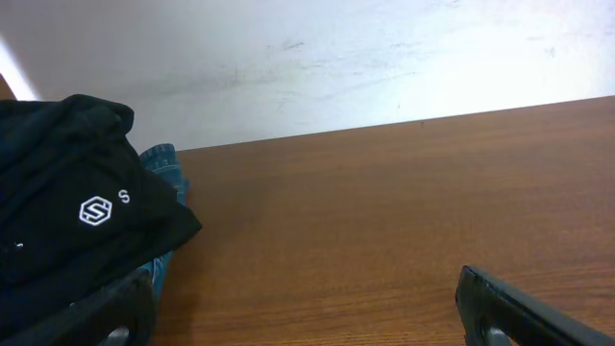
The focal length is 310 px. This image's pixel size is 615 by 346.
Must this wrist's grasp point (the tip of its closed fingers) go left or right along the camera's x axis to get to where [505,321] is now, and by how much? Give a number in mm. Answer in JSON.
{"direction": "right", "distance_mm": 47}

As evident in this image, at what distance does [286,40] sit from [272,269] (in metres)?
0.398

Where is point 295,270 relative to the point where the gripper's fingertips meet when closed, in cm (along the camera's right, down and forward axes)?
(-1.3, 6.7, 23.0)

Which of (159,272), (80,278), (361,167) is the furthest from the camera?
(361,167)

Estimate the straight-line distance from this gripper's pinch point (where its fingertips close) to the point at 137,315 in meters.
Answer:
0.048

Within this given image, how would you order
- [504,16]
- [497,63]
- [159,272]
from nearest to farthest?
[159,272] < [504,16] < [497,63]

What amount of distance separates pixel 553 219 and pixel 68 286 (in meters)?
0.463

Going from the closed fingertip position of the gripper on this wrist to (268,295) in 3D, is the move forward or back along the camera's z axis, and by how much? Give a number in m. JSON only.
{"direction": "forward", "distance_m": 0.206}

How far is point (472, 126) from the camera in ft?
1.822

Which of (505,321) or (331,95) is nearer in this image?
(505,321)

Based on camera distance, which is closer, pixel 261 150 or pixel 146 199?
pixel 146 199

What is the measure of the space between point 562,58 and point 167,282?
0.725 meters

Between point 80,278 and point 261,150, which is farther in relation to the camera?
point 261,150

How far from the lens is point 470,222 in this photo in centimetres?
34.9

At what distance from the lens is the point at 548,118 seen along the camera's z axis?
0.543 meters

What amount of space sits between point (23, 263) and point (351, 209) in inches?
12.37

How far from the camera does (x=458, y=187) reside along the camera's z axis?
1.335 ft

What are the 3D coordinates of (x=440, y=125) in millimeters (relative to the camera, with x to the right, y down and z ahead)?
(245, -90, 578)

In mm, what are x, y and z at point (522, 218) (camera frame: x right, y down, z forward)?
(237, 50, 342)

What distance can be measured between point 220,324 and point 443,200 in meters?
0.290

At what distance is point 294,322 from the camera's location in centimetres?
27.3

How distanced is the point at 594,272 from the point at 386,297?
0.184 meters

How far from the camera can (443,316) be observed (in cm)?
25.8

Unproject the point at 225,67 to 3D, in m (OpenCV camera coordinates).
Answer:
(-0.152, -0.194, 0.570)

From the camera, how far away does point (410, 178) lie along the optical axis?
44.3cm

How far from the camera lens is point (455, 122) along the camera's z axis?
581mm

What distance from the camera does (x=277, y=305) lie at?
291 millimetres
